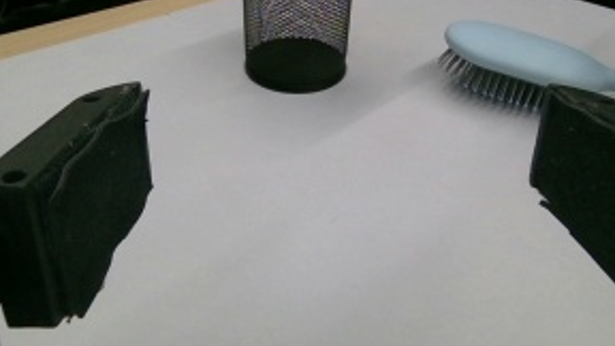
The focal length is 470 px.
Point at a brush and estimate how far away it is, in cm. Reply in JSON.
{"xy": [519, 65], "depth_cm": 32.8}
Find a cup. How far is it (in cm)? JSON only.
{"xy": [297, 11], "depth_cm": 31.5}
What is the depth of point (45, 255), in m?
0.06
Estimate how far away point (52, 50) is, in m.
0.39
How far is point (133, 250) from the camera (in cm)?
22.7
